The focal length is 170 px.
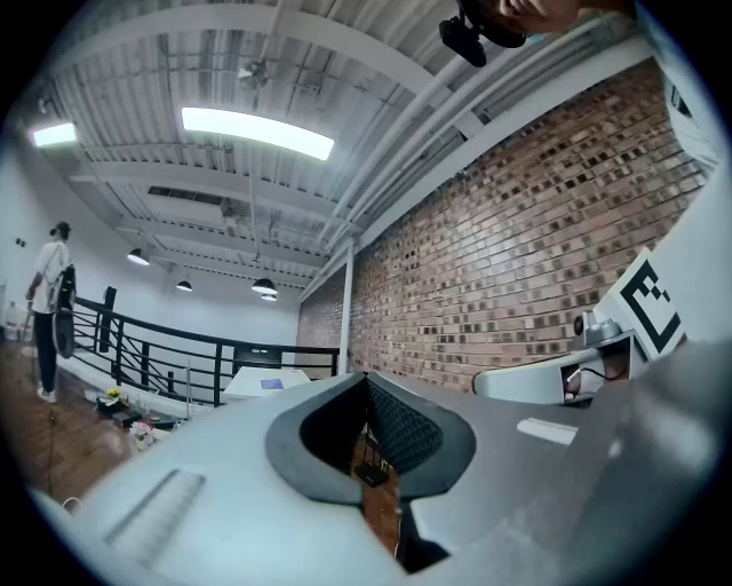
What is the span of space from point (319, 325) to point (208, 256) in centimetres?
419.4

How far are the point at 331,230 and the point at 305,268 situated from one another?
8.114 feet

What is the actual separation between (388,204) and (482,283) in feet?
6.086

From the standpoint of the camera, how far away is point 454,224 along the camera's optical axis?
1.118m

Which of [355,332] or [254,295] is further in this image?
[254,295]

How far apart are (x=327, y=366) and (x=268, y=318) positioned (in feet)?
17.157

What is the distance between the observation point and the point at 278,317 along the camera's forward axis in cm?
639.0

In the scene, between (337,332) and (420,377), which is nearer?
(420,377)

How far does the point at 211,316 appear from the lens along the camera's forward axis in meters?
5.028

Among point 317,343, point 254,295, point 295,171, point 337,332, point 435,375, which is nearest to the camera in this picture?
point 435,375

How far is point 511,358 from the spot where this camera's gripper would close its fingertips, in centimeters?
95.8

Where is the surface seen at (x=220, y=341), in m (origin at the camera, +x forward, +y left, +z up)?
(1.556, 1.643, -0.573)

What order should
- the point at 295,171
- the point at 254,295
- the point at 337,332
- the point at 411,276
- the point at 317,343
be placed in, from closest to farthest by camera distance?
1. the point at 411,276
2. the point at 295,171
3. the point at 337,332
4. the point at 317,343
5. the point at 254,295

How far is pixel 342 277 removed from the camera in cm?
298.5

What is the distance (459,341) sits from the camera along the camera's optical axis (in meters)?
0.964

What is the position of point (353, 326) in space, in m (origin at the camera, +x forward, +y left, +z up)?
(2.241, 0.170, -0.477)

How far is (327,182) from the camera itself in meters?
2.003

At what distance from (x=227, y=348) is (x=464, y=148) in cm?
830.6

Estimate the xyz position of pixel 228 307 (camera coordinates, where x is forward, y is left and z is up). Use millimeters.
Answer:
(5429, 5168, -624)

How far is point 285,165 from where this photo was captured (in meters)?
1.697

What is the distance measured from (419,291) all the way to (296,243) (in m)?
3.102

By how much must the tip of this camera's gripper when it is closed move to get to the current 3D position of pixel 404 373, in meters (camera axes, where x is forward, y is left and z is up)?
(1.191, -0.294, -0.618)

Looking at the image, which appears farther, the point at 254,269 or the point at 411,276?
the point at 254,269

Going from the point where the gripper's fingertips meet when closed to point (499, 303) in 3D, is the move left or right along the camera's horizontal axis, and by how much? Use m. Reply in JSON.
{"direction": "right", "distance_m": 0.700}

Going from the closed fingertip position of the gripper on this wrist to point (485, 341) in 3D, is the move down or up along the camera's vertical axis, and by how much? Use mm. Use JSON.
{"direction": "down", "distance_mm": 228}

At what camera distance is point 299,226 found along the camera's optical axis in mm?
2803

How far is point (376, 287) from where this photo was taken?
1.914 m
